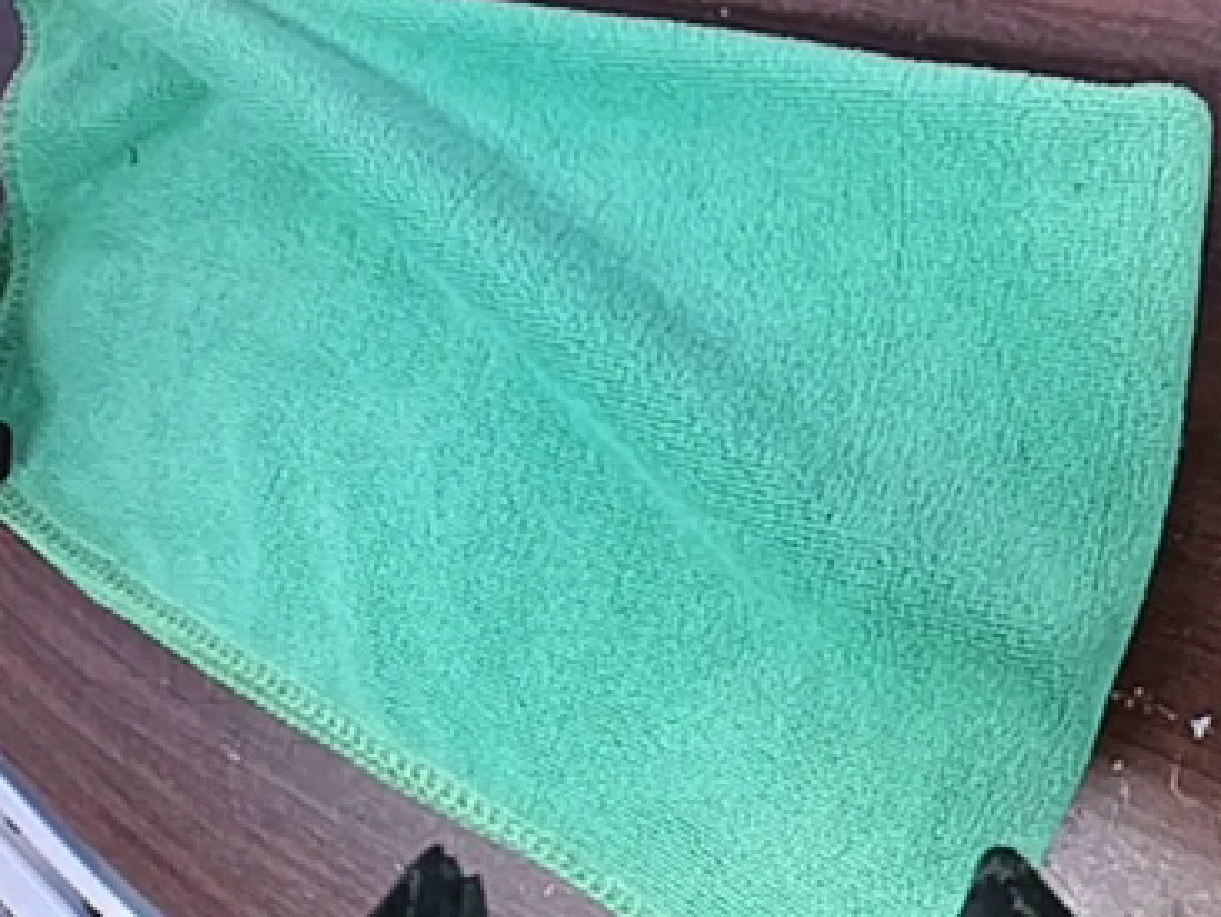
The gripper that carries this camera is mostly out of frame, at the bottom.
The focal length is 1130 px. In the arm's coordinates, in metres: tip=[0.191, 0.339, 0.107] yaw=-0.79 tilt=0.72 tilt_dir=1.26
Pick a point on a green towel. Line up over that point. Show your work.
Green towel: pixel (638, 425)
Going straight down, the gripper lands at: (917, 746)
Gap right in the image ~ -0.046 m
Gap up in the image ~ 0.054 m
Image right, in the arm's axes = (cos(yaw), sin(yaw)) = (cos(-0.79), sin(-0.79)) = (0.704, -0.710)
Image up, in the arm's axes = (-sin(yaw), cos(yaw)) = (0.710, 0.704)
Move = gap right * image right + gap up * image up = -0.046 * (0.704, -0.710) + 0.054 * (0.710, 0.704) = (0.006, 0.071) m
Target = tip + move = (0.191, 0.339) + (0.006, 0.071) = (0.197, 0.410) m
Distance to move = sqrt(0.006**2 + 0.071**2) = 0.071 m
Lined up already (within 0.02 m)? 0.071 >= 0.02, so no
